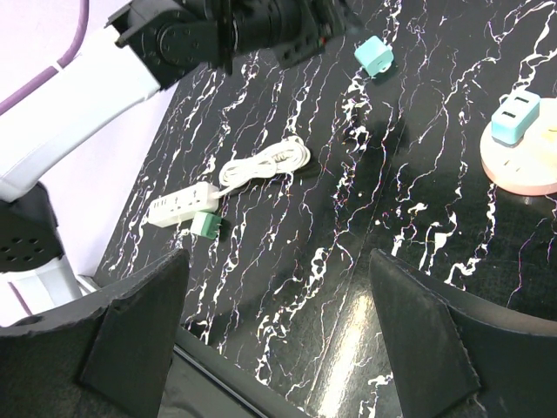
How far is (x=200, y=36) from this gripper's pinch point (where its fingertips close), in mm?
246

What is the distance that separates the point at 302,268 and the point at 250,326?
0.391 ft

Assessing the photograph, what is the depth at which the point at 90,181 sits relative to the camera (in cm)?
78.9

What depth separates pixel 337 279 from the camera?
0.454 meters

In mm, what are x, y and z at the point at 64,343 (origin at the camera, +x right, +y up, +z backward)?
(-42, -25, -64)

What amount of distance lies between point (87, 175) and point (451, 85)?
0.756m

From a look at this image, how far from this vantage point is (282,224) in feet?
1.743

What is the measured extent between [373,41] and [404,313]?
0.506 m

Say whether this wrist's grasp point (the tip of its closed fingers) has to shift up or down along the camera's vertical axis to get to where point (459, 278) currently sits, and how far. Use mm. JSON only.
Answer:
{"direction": "down", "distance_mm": 53}

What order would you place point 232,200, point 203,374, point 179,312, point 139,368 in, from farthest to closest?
point 232,200 > point 203,374 > point 179,312 > point 139,368

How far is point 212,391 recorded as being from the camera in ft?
1.652

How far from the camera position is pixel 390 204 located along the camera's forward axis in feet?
1.465

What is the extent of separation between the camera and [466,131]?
0.422m

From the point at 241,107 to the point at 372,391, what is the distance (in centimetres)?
53.6

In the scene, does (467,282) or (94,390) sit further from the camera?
(467,282)

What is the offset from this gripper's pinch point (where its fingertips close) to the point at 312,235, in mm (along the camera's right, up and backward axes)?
(47, -14, -346)

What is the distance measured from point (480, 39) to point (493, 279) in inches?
12.48

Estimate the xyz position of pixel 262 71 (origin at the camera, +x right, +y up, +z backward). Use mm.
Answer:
(-39, 280, -675)

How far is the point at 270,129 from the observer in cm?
61.1

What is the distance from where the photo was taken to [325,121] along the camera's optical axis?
1.800 feet

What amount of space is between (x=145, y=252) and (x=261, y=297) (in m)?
0.316

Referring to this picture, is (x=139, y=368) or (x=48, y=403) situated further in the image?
(x=139, y=368)

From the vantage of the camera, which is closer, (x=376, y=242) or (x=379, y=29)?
(x=376, y=242)

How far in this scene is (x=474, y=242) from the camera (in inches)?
14.91

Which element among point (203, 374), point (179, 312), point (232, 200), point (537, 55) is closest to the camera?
point (179, 312)

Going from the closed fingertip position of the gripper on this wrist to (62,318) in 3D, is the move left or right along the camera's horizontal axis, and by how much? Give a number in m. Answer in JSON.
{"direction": "left", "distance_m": 0.048}

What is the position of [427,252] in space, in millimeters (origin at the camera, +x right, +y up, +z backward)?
(173, -47, -403)
